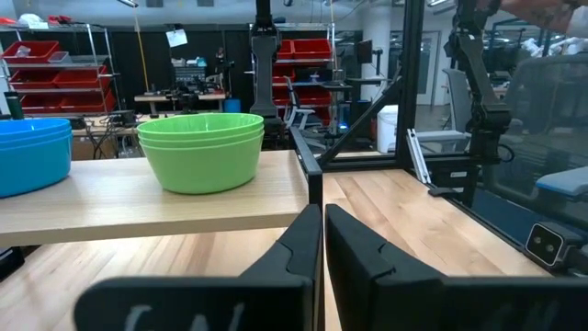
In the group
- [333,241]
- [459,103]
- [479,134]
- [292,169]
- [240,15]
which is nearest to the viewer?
[333,241]

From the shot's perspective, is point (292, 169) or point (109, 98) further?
point (109, 98)

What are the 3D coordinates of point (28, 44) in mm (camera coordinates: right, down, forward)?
(-3659, -1686, 4014)

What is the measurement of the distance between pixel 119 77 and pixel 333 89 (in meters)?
3.099

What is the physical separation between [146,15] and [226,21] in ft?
3.720

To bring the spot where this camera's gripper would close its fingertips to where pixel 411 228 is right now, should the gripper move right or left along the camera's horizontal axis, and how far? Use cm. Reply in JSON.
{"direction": "right", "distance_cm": 18.2}

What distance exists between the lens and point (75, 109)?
4169 millimetres

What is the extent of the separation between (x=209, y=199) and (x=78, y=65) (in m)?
4.936

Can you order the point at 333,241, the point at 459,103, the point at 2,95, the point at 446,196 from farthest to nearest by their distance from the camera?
1. the point at 2,95
2. the point at 459,103
3. the point at 446,196
4. the point at 333,241

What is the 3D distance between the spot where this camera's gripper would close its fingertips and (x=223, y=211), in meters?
0.146

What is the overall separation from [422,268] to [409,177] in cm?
72.0

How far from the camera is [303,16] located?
4.410 metres

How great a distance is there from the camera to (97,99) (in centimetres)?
417.1

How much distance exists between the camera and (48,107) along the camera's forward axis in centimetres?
419.3

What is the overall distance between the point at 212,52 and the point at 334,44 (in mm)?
1826

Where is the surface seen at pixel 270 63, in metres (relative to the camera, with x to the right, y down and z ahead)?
(-0.069, -0.279, 0.793)

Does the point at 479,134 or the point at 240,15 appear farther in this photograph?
the point at 240,15

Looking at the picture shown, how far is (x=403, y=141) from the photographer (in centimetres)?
77.7

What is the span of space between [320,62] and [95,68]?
10.011ft

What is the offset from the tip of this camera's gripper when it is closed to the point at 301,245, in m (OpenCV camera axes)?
(-0.009, 0.000, -0.037)

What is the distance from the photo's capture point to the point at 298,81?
4229 mm

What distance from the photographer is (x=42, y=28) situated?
3.885 m

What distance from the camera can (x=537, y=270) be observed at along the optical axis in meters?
0.383

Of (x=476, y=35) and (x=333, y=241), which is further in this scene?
(x=476, y=35)

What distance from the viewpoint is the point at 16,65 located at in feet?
12.931

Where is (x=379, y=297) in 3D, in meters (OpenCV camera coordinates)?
(0.016, 0.025, 0.057)

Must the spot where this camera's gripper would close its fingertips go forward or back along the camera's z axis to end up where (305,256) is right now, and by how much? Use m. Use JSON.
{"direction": "back", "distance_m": 0.042}
